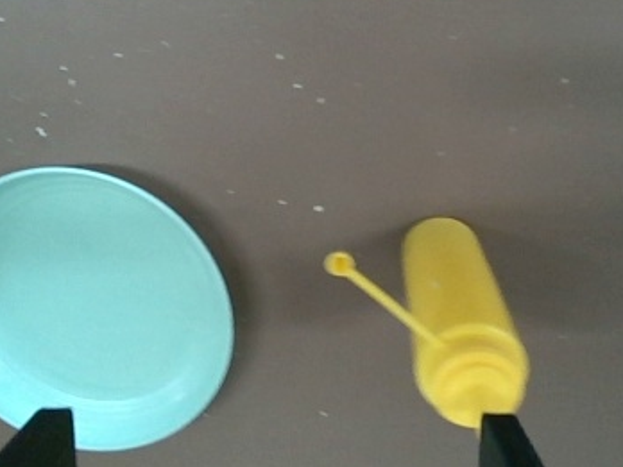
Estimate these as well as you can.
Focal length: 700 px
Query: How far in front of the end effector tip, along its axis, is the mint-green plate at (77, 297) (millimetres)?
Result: 289 millimetres from the fingertips.
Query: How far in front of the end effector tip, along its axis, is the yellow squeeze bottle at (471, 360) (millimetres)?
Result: 125 millimetres from the fingertips.
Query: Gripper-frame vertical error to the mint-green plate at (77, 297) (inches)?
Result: The TCP, moving up or down in the gripper's own frame to center on the mint-green plate at (77, 297), needs to go 2.1 inches down.
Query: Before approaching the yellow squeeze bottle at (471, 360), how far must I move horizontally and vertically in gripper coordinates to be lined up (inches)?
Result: Shift 2.8 inches to the right and 1.3 inches down.
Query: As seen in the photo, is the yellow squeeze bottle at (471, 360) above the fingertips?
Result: Yes.
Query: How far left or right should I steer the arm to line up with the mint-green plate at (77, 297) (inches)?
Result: Around 6.0 inches to the left.
